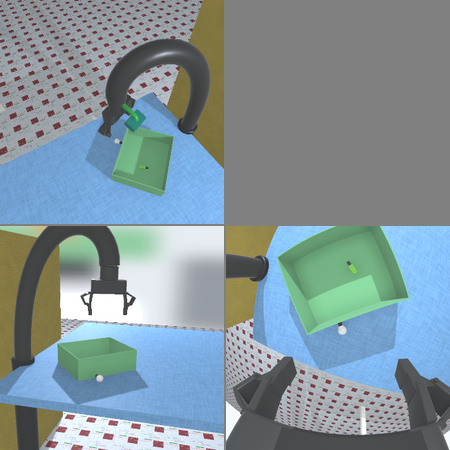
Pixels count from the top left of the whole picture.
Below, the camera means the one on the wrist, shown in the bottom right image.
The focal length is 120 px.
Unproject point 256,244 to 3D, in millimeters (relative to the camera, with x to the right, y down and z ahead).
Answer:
(-390, -419, 342)

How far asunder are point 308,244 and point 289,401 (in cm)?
208.4

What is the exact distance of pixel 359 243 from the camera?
24.3 centimetres

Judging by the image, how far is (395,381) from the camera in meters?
0.380

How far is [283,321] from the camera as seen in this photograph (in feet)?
1.169

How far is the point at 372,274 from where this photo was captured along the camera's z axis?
0.269 meters

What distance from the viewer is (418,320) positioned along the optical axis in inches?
11.50

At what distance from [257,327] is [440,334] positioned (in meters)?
0.647

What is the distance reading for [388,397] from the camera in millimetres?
1375

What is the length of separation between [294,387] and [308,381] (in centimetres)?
29.2

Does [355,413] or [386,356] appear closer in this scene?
[386,356]

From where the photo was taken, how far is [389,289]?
27.6 centimetres

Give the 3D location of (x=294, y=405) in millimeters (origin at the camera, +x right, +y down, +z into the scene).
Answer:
(-765, 1126, 1723)

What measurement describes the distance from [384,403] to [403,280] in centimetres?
169.3

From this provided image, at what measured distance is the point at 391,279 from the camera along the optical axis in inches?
10.29

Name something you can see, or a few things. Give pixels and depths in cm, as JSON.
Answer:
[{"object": "bulb", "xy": [341, 328], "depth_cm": 31.5}, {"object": "plug", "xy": [352, 267], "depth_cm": 26.1}, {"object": "bin", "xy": [332, 278], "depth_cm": 28.8}]

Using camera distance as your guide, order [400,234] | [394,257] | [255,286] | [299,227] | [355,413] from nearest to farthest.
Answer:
[394,257] → [400,234] → [299,227] → [255,286] → [355,413]

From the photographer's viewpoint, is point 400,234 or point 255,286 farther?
point 255,286
